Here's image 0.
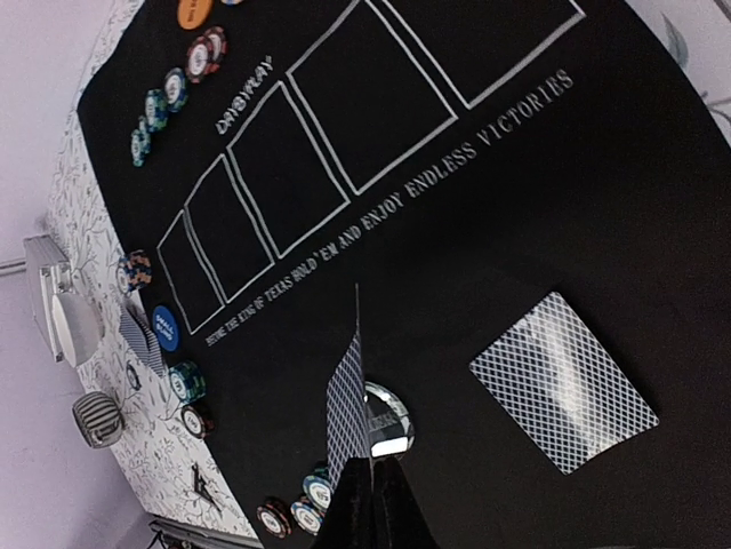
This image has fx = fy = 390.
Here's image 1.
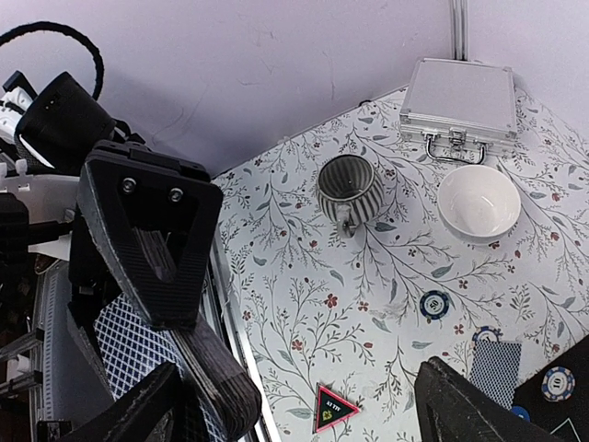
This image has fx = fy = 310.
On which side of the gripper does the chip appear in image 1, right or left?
right
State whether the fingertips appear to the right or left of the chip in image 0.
right
